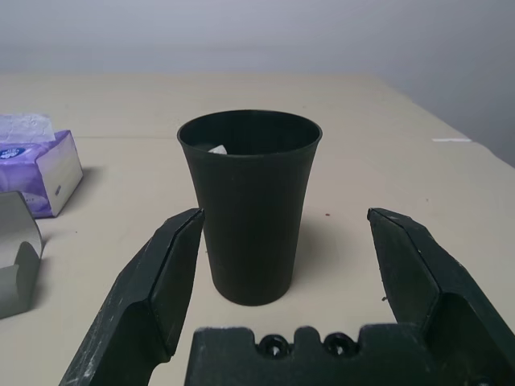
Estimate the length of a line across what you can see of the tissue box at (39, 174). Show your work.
True size ≈ 7.6 cm
Opposite edges: (33, 143), (48, 215)
Apparent size = √((48 - 33)² + (215 - 143)²) = 74 px
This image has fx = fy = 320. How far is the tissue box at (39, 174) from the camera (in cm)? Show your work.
Depth = focal length × true size / apparent size = 320 × 7.6 / 74 = 32.9 cm
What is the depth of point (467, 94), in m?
1.150
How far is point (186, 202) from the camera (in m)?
0.353
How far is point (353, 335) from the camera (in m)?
0.209
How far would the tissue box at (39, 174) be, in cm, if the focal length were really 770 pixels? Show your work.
Depth = focal length × true size / apparent size = 770 × 7.6 / 74 = 79.1 cm
